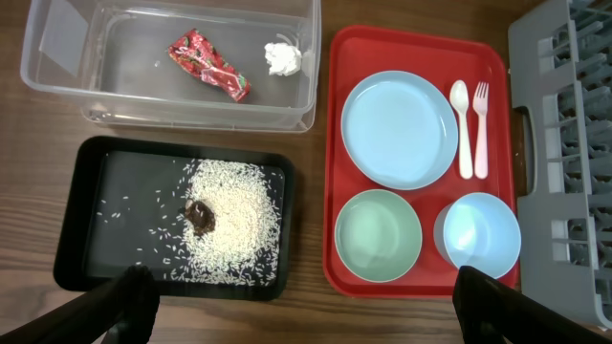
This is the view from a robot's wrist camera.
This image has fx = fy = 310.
Input: Which way is the red snack wrapper from the gripper, left or right?
A. left
B. right
Output: A
Input: Which direction, left or right, aligns the end effector with the pale blue plate at (400, 138)?
A. left
B. right
Output: B
Input: gripper pushed 21 cm where it points... still short of the pale blue plate at (400, 138)?
A. No
B. Yes
Output: B
Input: How far ahead of the fingertips, in the direction they point, is the red snack wrapper?
A. 40.6 cm
B. 147.1 cm
C. 77.3 cm
Output: A
